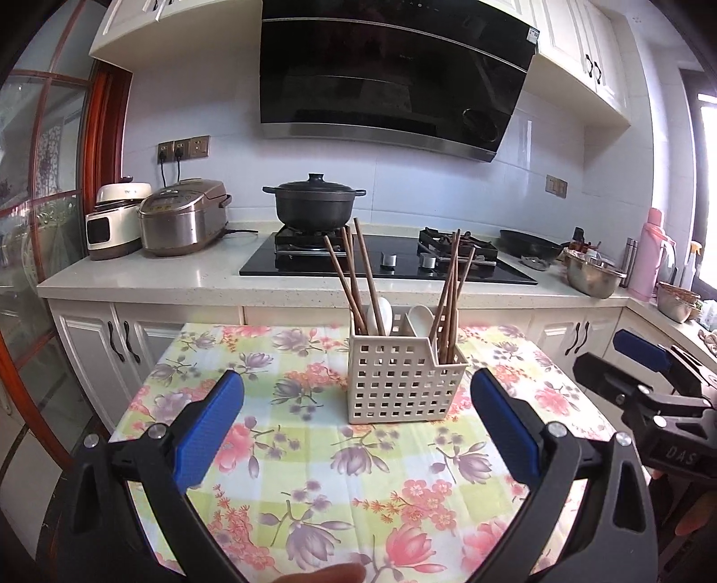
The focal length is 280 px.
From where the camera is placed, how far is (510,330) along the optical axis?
63.3 cm

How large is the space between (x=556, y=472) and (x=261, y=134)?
45.85 inches

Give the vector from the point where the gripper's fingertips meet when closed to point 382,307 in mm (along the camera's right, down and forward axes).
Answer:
(32, -19, 217)

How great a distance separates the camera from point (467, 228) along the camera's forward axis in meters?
1.154

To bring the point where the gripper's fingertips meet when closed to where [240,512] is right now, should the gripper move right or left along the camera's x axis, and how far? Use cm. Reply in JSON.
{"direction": "left", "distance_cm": 12.5}

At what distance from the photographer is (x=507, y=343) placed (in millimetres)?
572

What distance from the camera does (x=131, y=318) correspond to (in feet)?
1.736

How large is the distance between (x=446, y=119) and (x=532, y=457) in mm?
1051

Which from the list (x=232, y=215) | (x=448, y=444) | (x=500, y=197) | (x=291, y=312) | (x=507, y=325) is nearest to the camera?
(x=448, y=444)

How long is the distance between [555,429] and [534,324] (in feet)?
2.530

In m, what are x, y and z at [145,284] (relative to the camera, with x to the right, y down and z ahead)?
(-0.488, -0.024, 0.501)

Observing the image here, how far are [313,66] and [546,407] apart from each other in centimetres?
106.4

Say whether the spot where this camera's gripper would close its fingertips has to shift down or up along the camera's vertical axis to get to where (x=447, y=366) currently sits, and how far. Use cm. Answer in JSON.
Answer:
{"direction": "down", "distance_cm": 5.1}

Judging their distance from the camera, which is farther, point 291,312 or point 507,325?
point 507,325

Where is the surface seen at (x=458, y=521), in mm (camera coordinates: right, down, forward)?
(111, 249, 213)

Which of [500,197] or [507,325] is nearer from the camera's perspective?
[507,325]

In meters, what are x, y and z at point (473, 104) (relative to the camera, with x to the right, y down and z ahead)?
(0.418, -0.683, 0.756)

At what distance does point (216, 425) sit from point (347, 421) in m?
0.301

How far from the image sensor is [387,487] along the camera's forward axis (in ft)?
0.859

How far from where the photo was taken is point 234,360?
1.500 ft

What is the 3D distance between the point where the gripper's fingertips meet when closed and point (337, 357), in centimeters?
37.8

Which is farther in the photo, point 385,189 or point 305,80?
point 385,189

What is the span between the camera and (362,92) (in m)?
0.735

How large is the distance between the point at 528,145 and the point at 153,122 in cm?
173.1

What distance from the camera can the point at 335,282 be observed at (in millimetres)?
577

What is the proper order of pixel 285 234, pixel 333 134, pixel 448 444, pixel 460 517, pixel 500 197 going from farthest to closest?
pixel 500 197, pixel 333 134, pixel 285 234, pixel 448 444, pixel 460 517

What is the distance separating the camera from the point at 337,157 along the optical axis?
979 millimetres
